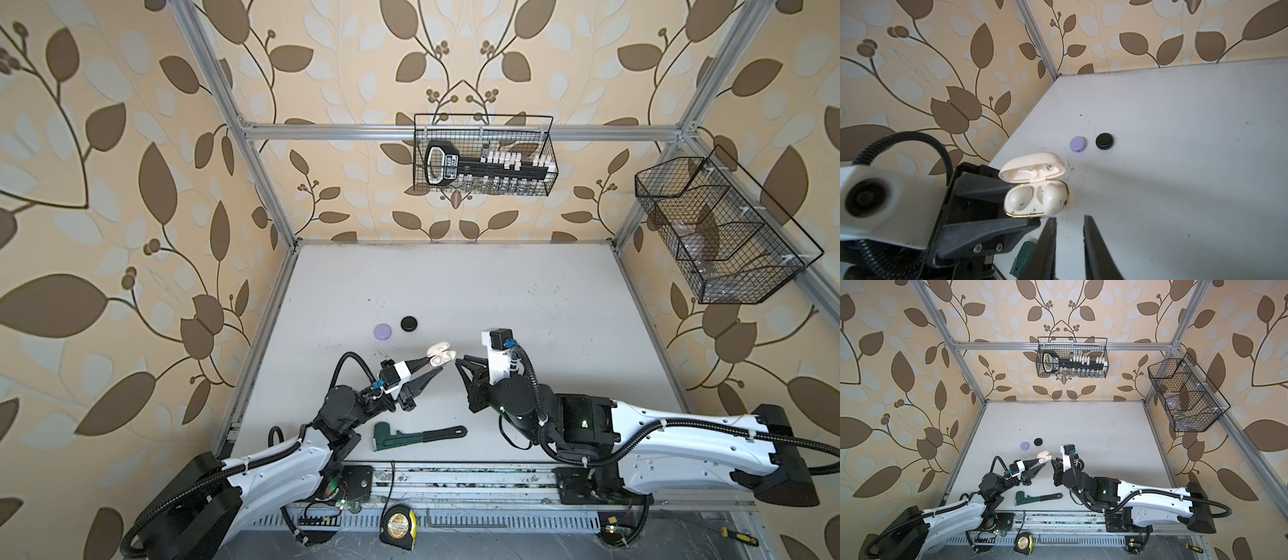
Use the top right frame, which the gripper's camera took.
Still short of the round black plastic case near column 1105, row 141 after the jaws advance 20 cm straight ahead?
Yes.
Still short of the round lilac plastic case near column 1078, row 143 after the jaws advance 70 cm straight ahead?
No.
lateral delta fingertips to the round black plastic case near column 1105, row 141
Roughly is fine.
Maybe 0.10 m to the right.
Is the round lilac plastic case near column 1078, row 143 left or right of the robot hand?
Looks like right.
